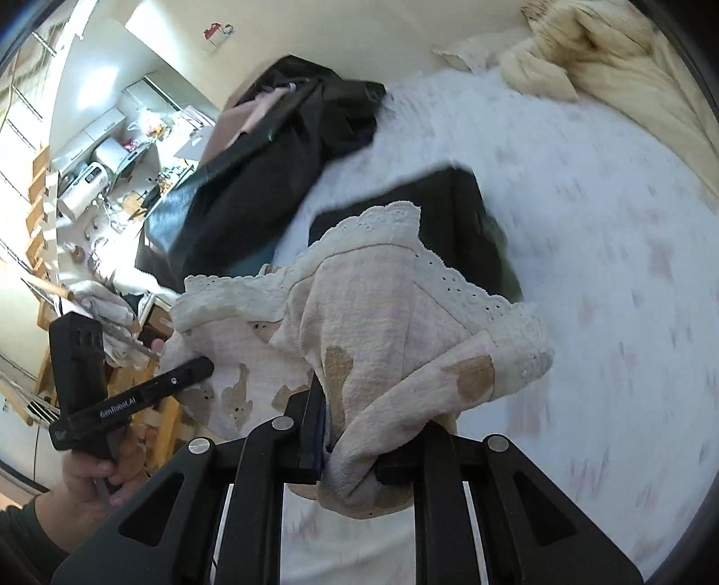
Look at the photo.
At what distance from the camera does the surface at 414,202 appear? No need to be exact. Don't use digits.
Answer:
thirty-two centimetres
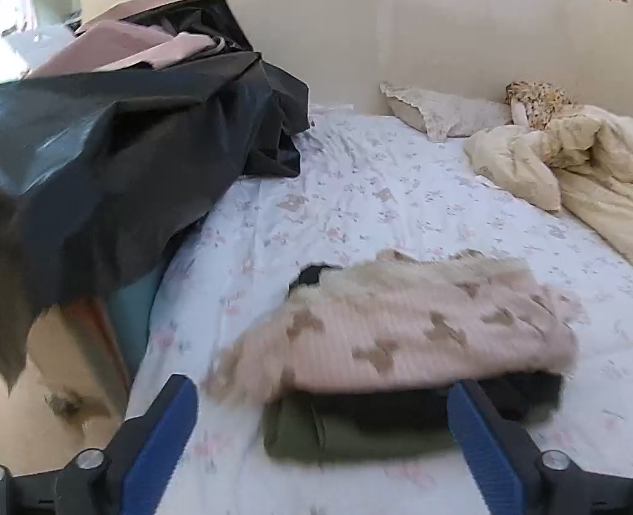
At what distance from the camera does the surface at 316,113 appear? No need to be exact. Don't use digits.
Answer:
one hundred thirty-two centimetres
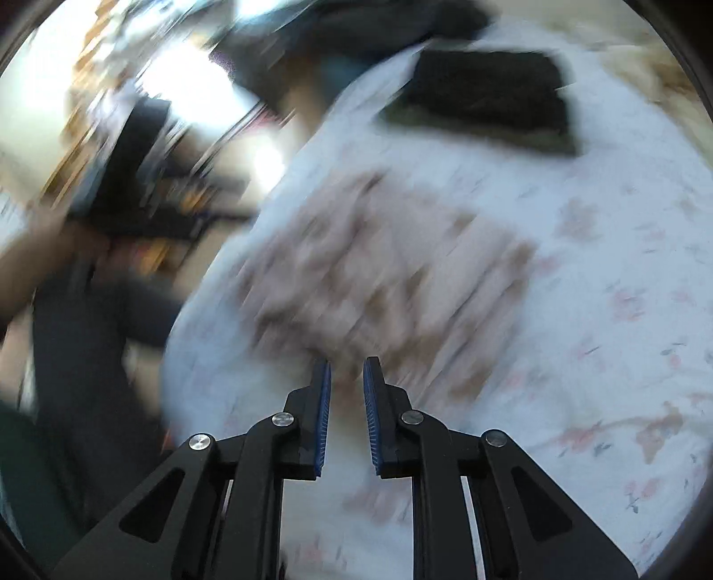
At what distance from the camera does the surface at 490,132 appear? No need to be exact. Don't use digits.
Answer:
thirty-one centimetres
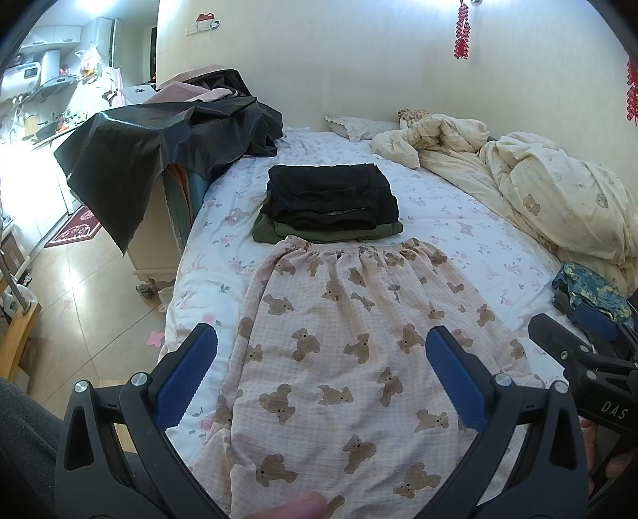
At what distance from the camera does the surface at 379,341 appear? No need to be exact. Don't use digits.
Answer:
thirty centimetres
